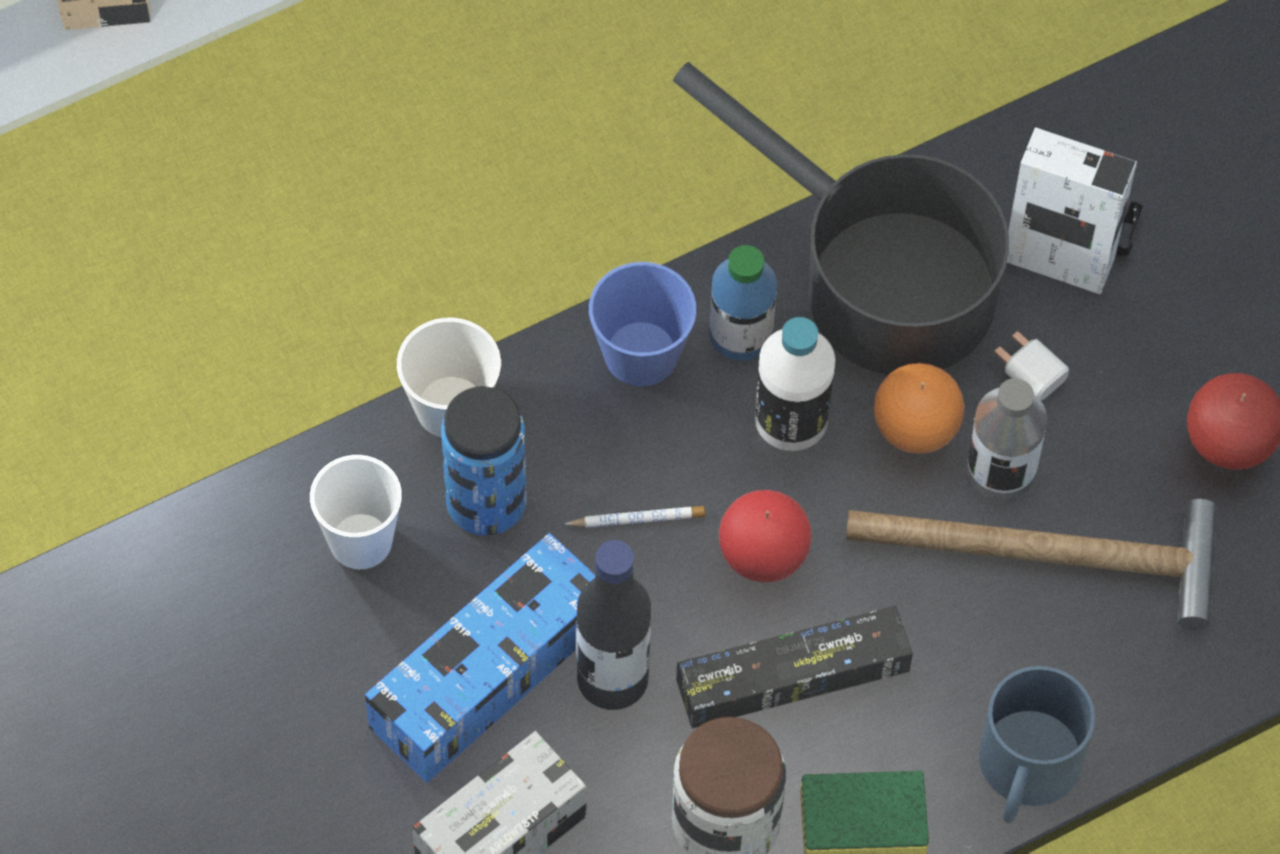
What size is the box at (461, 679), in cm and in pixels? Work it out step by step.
Real span ~ 21.9 cm
Endpoints: (388, 745), (586, 568)
Apparent span = sqrt((586 - 388)**2 + (745 - 568)**2) = 266 px
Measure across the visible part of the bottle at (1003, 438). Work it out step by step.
Real span ~ 5.9 cm
Endpoints: (972, 432), (1041, 446)
Apparent span = sqrt((1041 - 972)**2 + (446 - 432)**2) = 70 px
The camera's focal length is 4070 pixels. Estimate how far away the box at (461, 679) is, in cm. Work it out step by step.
Depth = focal length * real span / apparent span = 4070 * 21.9 / 266 = 335.1 cm
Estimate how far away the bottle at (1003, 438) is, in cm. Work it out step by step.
Depth = focal length * real span / apparent span = 4070 * 5.9 / 70 = 343.0 cm
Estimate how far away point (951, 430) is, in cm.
344.8
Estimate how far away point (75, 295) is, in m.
4.450
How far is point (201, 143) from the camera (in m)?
4.542
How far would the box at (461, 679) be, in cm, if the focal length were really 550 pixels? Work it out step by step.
Depth = focal length * real span / apparent span = 550 * 21.9 / 266 = 45.3 cm
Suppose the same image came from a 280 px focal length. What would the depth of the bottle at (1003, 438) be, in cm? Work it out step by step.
Depth = focal length * real span / apparent span = 280 * 5.9 / 70 = 23.6 cm
